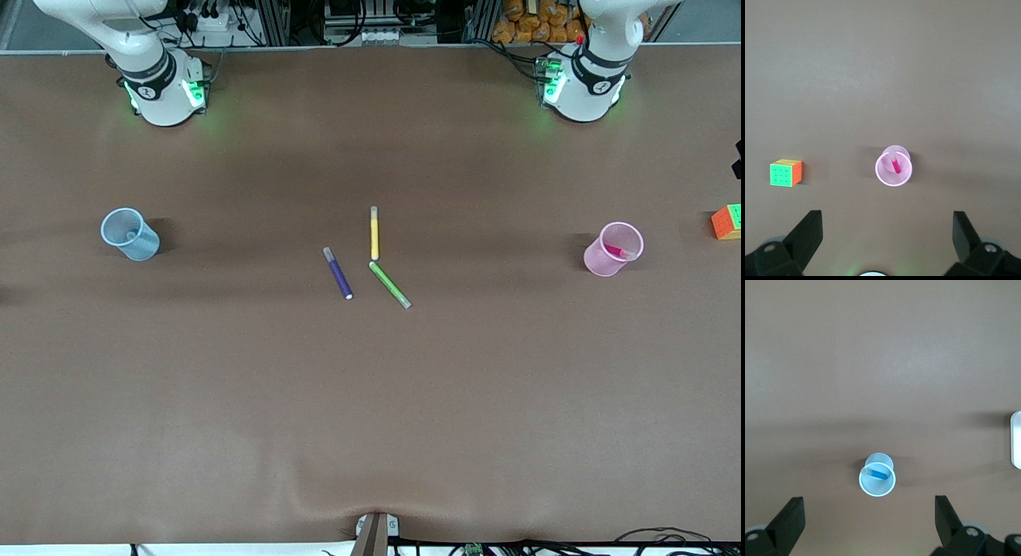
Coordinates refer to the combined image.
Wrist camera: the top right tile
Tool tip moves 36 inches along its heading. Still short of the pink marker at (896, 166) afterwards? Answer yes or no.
No.

